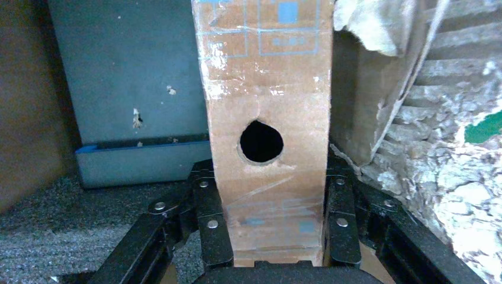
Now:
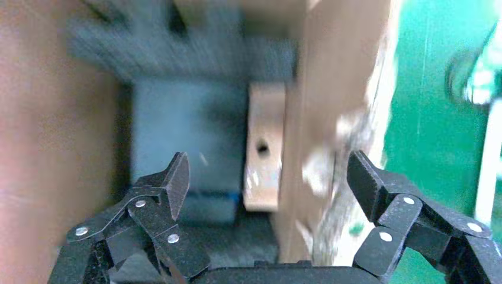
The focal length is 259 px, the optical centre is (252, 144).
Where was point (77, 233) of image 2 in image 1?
on the gripper
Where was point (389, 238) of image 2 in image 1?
on the gripper
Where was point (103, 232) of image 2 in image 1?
on the gripper
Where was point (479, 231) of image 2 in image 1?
on the gripper
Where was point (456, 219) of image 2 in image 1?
on the gripper
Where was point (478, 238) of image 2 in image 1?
on the gripper
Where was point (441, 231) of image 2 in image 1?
on the gripper
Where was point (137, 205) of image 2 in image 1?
on the gripper
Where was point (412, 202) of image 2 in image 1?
on the gripper
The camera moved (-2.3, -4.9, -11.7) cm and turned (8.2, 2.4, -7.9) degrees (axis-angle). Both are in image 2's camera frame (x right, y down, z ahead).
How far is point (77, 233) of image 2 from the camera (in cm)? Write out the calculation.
Same point in image 1: it moves with the camera, so can't triangulate
Depth ≈ 8.7 cm
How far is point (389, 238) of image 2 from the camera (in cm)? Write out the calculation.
Same point in image 1: it moves with the camera, so can't triangulate
Depth ≈ 8.0 cm
